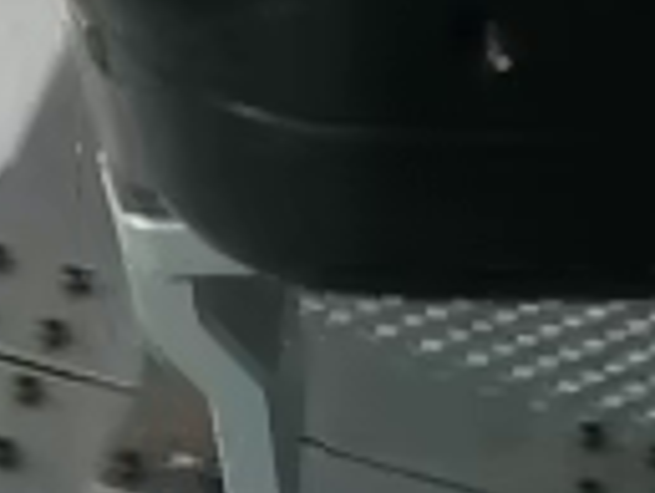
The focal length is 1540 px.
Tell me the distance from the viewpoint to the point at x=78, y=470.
53.3 cm
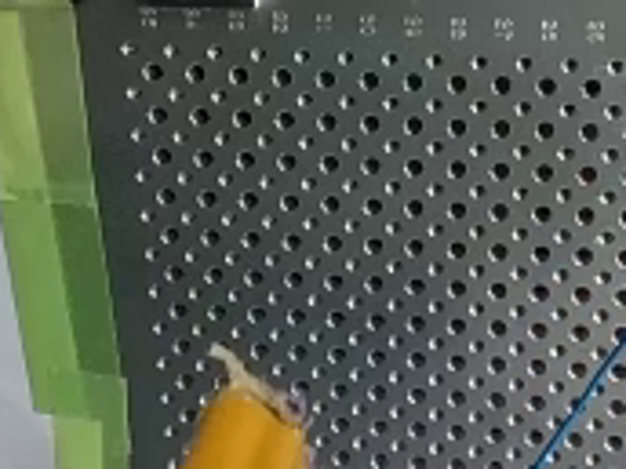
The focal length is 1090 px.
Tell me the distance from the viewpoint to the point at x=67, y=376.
59.2 cm
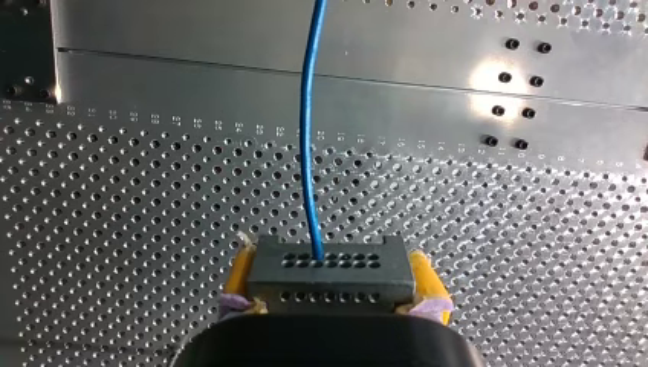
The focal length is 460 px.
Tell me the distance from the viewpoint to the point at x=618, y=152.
45.6 cm
